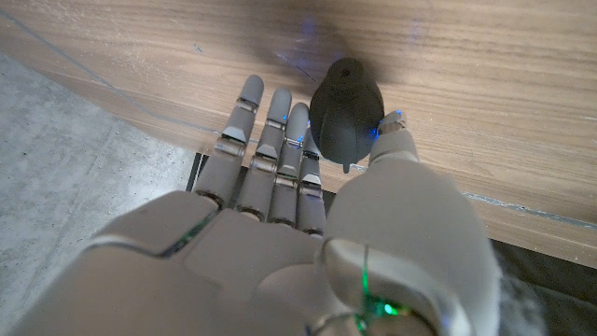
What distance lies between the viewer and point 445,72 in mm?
135

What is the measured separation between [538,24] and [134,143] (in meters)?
0.82

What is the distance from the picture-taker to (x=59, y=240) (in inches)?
20.22

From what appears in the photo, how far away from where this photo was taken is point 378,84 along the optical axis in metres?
0.16

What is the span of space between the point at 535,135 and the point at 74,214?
33.76 inches

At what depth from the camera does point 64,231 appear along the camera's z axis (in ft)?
1.70

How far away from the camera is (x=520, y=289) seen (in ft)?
1.58

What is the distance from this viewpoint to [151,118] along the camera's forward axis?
1.512 ft

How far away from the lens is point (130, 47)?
22.3 centimetres

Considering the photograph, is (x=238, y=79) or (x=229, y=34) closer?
(x=229, y=34)

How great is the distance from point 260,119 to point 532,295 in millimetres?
696

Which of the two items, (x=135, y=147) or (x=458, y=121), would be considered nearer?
(x=458, y=121)

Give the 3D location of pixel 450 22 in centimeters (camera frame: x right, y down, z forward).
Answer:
(7.7, -7.3, 10.8)

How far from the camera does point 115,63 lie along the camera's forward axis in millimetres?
272

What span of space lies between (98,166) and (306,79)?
66.7 cm

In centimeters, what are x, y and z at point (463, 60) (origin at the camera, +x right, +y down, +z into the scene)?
(9.6, -6.4, 12.4)

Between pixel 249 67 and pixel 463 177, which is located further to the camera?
pixel 463 177

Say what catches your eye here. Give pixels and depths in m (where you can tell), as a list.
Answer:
- wooden table [485,76]: 0.128 m
- air blower [344,110]
